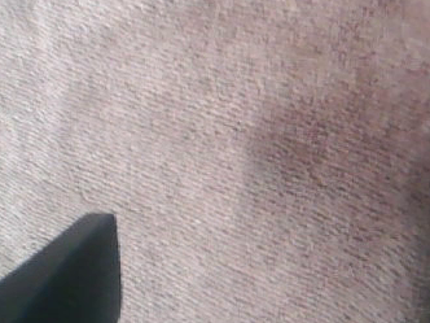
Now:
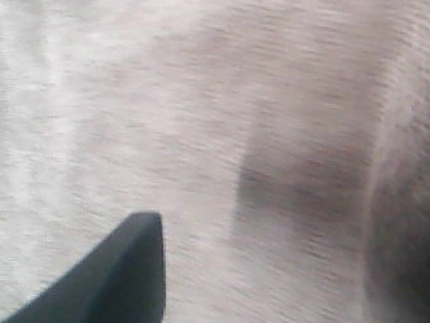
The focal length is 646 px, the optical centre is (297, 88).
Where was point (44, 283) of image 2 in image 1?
[32, 240]
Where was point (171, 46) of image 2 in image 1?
[163, 9]
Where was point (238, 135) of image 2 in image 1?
[228, 92]
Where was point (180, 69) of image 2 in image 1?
[172, 31]
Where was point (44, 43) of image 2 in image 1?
[34, 9]
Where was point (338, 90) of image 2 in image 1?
[323, 47]
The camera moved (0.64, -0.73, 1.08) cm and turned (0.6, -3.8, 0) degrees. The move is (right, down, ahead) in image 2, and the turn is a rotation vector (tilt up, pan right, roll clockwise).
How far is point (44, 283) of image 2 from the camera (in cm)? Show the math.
In image 1: (32, 240)
Lens distortion: small
With the camera's turn undone = (32, 240) rotated by (-0.6, 3.8, 0) degrees = (80, 243)
Shift in y = 243 − 283 = -40 px
Pixels from centre = 243 − 88 = 155 px
Depth = (focal length × move down − pixels from centre × move ahead) ÷ shift = (646 × (-0.73) − 155 × 1.08) ÷ (-40) = (-471.58 − 167.4) ÷ (-40) = -638.98 ÷ (-40) = 16.0 cm
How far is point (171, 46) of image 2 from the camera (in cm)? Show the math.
In image 1: (163, 9)
Lens distortion: small
With the camera's turn undone = (163, 9) rotated by (-0.6, 3.8, 0) degrees = (207, 17)
Shift in x = 207 − 171 = 36 px
Pixels from centre = 207 − 297 = -90 px
Depth = (focal length × move right − pixels from centre × move ahead) ÷ shift = (646 × 0.64 − (-90) × 1.08) ÷ 36 = (413.44 − (-97.2)) ÷ 36 = 510.64 ÷ 36 = 14.2 cm
